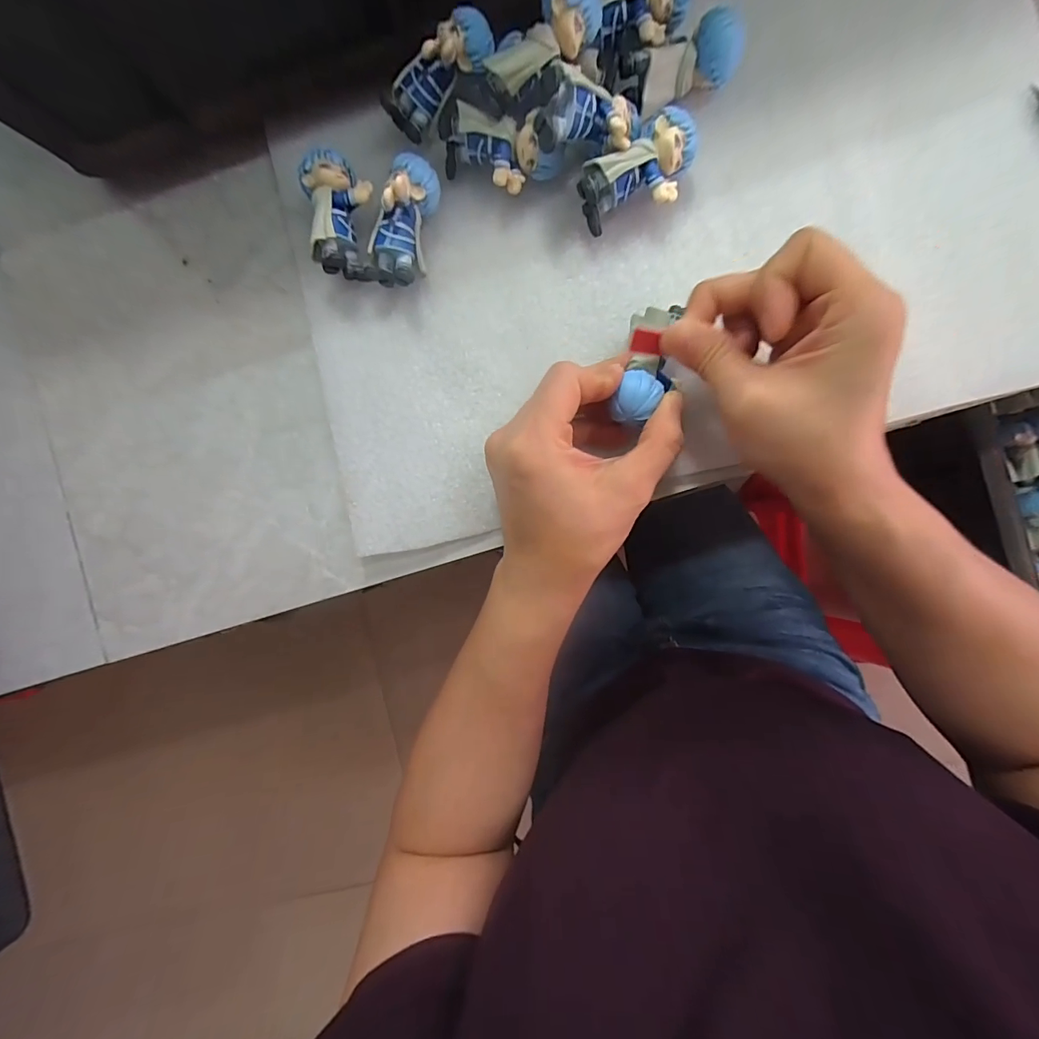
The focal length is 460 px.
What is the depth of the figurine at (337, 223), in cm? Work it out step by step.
Edge pixels: (332, 149), (332, 274)
Real size: about 6.7 cm
Apparent size = 274 - 149 = 125 px
Depth = focal length * real size / apparent size = 460 * 6.7 / 125 = 24.7 cm
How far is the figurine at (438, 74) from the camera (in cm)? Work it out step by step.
Edge pixels: (484, 14), (395, 125)
Real size: about 7.0 cm
Apparent size = sqrt((484 - 395)^2 + (125 - 14)^2) = 142 px
Depth = focal length * real size / apparent size = 460 * 7.0 / 142 = 22.7 cm
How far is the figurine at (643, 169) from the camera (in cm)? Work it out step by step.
Edge pixels: (582, 211), (696, 132)
Real size: about 7.0 cm
Apparent size = sqrt((696 - 582)^2 + (211 - 132)^2) = 139 px
Depth = focal length * real size / apparent size = 460 * 7.0 / 139 = 23.2 cm
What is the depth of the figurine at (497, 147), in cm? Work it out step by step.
Edge pixels: (444, 139), (564, 160)
Real size: about 6.3 cm
Apparent size = sqrt((564 - 444)^2 + (160 - 139)^2) = 122 px
Depth = focal length * real size / apparent size = 460 * 6.3 / 122 = 23.8 cm
